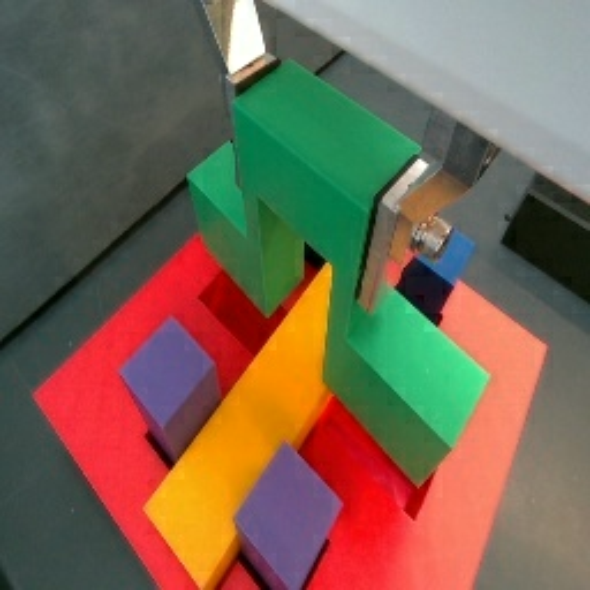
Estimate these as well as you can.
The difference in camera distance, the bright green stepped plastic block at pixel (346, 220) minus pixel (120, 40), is -20.8 centimetres.
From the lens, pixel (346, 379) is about 16.9 centimetres away.
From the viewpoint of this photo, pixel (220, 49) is 13.1 centimetres away.
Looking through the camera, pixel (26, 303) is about 28.5 centimetres away.
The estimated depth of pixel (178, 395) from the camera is 15.3 centimetres.
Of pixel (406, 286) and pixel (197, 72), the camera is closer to pixel (406, 286).
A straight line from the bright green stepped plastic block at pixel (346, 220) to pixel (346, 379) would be 7.2 centimetres long.
